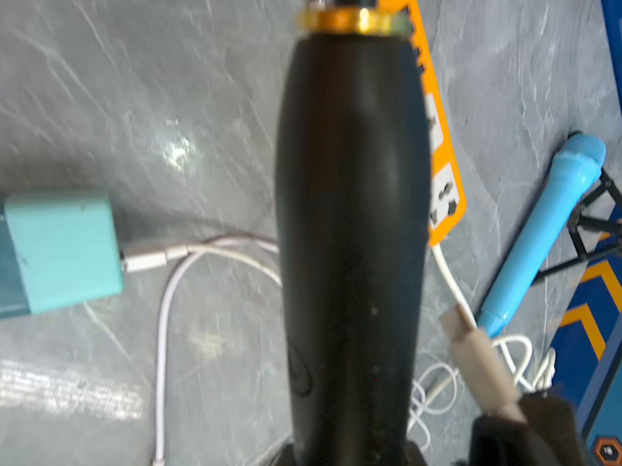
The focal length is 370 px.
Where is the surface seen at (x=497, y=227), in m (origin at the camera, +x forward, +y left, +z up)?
(0.374, -0.197, 0.004)

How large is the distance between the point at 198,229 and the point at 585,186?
397 millimetres

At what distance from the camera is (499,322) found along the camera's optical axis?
371 mm

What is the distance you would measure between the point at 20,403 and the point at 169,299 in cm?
7.4

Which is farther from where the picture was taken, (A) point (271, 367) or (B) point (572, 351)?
(B) point (572, 351)

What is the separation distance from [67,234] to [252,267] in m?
0.10

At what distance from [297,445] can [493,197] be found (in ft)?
1.15

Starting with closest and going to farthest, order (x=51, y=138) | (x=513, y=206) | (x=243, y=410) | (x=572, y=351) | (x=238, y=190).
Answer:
(x=51, y=138), (x=238, y=190), (x=243, y=410), (x=513, y=206), (x=572, y=351)

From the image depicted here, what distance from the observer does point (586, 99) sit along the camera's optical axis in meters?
0.42

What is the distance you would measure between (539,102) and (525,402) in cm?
38.1

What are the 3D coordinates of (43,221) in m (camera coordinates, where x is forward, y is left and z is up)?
(0.150, 0.097, 0.003)

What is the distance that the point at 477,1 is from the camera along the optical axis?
0.936 ft

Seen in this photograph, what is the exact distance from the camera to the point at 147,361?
0.692 feet

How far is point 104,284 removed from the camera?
0.17m

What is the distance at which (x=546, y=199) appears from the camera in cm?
38.6

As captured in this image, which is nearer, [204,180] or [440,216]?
[204,180]

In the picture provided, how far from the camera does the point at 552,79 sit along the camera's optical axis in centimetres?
37.0

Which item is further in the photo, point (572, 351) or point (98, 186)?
point (572, 351)

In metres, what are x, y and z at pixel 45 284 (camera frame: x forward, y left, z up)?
(0.155, 0.099, -0.019)

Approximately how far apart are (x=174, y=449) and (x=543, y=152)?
428 millimetres

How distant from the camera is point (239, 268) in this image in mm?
227

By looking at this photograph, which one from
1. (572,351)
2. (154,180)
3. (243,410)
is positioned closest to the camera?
(154,180)

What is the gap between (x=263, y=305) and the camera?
241mm
